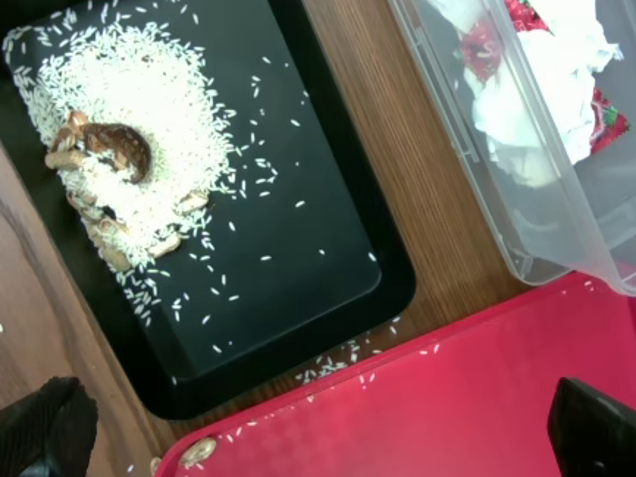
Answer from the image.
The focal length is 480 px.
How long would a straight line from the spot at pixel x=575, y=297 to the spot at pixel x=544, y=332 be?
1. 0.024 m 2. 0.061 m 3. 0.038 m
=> 3. 0.038 m
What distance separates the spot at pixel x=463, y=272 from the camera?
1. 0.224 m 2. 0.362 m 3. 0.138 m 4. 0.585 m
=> 2. 0.362 m
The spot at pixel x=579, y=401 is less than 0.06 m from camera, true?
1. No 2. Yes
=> 1. No
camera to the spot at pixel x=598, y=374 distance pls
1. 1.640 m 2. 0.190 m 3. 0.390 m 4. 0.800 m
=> 3. 0.390 m
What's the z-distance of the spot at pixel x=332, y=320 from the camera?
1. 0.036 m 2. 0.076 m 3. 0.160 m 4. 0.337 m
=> 4. 0.337 m
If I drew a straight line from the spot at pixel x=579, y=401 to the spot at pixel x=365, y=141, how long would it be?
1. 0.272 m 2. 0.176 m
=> 1. 0.272 m
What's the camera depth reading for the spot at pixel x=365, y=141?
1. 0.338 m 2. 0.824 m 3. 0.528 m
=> 1. 0.338 m
